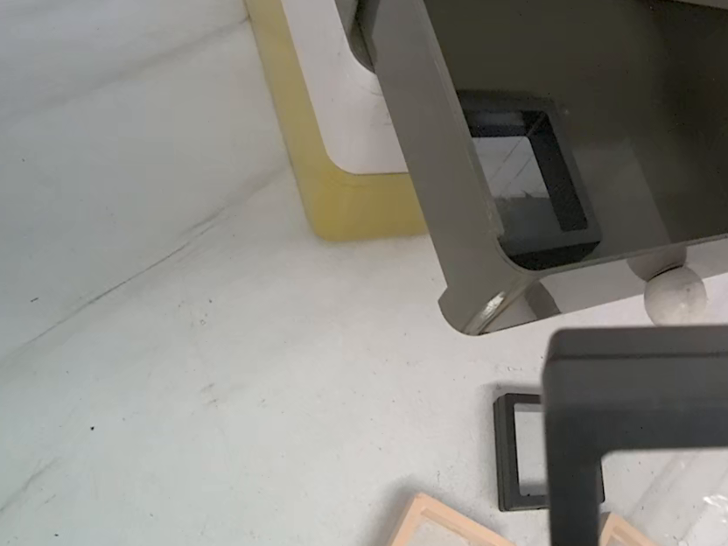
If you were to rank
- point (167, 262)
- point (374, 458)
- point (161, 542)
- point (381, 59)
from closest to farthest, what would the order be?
point (381, 59) → point (161, 542) → point (374, 458) → point (167, 262)

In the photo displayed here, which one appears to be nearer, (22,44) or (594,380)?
(594,380)

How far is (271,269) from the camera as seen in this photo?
391 millimetres

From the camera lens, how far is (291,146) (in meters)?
0.416

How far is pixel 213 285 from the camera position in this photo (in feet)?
1.245

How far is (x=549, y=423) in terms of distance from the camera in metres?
0.067

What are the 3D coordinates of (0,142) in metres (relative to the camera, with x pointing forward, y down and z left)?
(0.389, -0.057, 0.172)

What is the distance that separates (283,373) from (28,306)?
11.6 centimetres

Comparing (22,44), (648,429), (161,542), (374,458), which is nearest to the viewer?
(648,429)

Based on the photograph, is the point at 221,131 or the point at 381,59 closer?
the point at 381,59

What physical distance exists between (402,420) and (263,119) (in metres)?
0.202

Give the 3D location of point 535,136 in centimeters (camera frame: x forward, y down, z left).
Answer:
(27.2, -6.0, -7.9)

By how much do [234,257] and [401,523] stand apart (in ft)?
0.571

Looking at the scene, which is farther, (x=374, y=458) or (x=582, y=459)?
(x=374, y=458)

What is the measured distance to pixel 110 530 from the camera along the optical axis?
1.046ft

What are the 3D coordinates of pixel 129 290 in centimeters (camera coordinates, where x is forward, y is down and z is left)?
(36.9, 1.2, 11.4)

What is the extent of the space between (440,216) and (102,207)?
0.221 meters

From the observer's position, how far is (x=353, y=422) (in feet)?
1.186

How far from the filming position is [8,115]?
0.397 meters

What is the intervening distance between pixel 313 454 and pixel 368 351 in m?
0.067

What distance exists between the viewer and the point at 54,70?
0.414 meters

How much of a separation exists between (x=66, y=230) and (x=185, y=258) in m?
0.053

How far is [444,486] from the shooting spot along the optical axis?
35.6 centimetres
